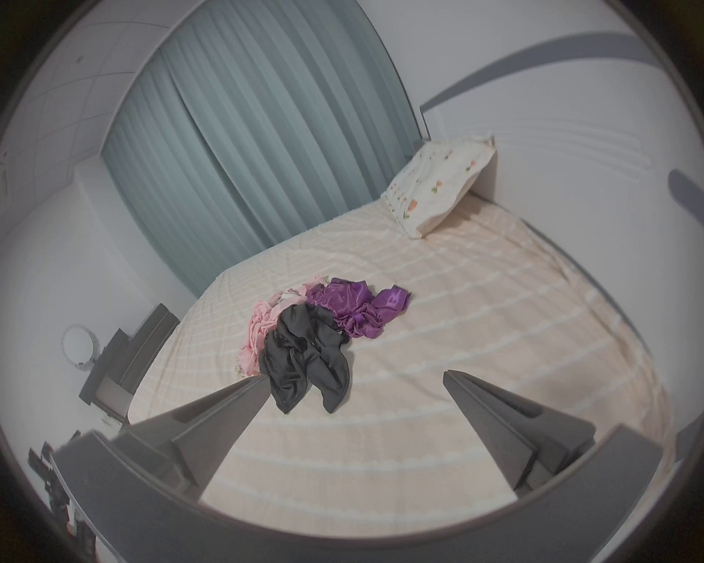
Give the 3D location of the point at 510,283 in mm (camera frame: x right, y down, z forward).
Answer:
(341, 4, 334)

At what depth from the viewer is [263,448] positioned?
0.936 feet

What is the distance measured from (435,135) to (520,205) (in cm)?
66.9

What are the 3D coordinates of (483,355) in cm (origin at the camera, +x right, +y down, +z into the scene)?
(22.3, 12.3, 26.7)

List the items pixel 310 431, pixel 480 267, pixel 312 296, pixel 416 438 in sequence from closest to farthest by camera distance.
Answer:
pixel 416 438
pixel 310 431
pixel 480 267
pixel 312 296

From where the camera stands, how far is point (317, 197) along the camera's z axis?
146.9 centimetres

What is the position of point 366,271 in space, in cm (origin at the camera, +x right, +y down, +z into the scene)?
(4.8, -3.2, 59.2)

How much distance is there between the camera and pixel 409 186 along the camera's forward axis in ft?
2.48

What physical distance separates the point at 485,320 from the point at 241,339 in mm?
735

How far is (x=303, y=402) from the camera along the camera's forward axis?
0.34 metres

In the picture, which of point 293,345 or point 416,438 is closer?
point 416,438

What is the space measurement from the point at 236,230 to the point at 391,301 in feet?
6.10

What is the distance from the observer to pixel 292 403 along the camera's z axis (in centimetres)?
34.3

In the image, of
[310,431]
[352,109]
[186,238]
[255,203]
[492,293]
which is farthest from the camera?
[186,238]

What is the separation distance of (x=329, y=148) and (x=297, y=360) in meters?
1.44

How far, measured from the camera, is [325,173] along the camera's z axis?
1.35m

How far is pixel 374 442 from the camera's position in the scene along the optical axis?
24.1 centimetres

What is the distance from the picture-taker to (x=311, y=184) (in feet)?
4.61

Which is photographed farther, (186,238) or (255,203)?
(186,238)

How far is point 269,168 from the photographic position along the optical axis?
1.32 m

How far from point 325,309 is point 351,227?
64.2cm

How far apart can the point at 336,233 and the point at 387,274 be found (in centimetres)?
54.5

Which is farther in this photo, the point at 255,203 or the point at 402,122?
the point at 255,203
